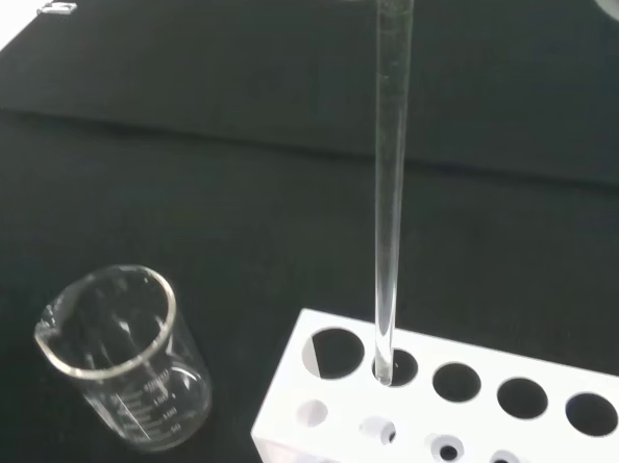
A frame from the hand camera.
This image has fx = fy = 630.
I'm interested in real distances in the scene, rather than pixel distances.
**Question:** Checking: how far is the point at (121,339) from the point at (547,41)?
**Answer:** 47.8cm

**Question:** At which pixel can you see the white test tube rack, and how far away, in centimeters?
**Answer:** (465,415), 28.4cm

